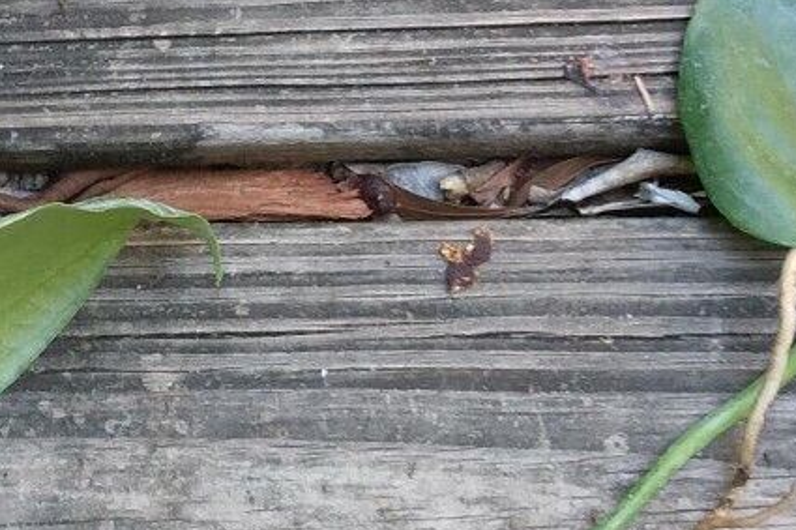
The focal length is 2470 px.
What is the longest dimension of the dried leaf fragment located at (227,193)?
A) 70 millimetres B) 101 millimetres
A
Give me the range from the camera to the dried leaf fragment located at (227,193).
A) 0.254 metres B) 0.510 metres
B
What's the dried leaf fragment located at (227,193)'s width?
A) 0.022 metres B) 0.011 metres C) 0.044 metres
B
